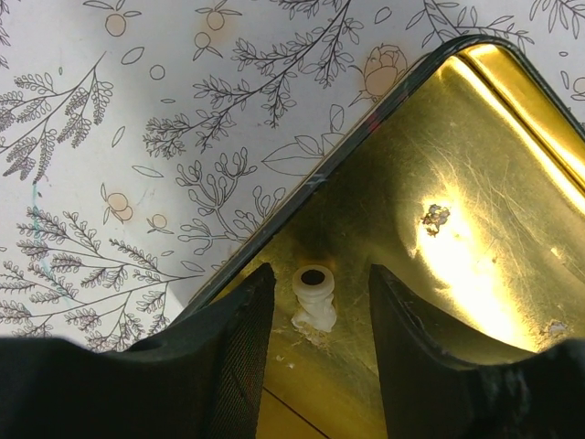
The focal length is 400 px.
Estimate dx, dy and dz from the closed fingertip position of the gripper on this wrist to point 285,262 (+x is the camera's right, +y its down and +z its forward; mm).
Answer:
(-14, 0, 30)

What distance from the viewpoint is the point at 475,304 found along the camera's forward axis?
170 mm

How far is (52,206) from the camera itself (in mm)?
190

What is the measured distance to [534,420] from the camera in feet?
0.118

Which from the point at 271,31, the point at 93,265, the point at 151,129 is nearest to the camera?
the point at 271,31

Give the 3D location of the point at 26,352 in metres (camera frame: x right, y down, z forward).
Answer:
(-0.022, 0.011, 0.035)

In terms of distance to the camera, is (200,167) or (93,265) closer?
(200,167)

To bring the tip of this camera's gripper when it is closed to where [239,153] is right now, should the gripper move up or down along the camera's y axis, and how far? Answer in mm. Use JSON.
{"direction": "up", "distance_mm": 48}

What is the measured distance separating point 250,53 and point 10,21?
0.319ft

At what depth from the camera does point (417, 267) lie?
16.9 centimetres

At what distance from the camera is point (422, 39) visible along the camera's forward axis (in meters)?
0.143

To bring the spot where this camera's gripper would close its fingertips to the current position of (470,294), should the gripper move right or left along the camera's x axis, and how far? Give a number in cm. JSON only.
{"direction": "right", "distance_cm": 6.7}

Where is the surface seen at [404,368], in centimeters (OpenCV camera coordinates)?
(2.3, 3.1, 7.9)

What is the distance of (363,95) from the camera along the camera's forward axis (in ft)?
0.500

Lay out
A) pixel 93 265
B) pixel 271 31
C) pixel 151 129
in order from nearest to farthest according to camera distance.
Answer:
1. pixel 271 31
2. pixel 151 129
3. pixel 93 265

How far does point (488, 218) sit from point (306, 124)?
8.4cm

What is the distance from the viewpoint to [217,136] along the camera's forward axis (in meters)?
0.167

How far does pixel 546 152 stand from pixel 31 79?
0.211 metres

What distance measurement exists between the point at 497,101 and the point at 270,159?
92 millimetres

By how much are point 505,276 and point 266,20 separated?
5.63 inches

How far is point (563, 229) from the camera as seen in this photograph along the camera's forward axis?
0.502ft

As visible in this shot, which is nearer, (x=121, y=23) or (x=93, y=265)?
(x=121, y=23)

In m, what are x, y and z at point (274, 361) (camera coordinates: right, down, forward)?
(-0.009, 0.071, 0.196)

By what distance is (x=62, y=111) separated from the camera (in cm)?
17.5

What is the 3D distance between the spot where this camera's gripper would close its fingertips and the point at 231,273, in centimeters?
5.4

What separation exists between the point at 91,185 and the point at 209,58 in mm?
79
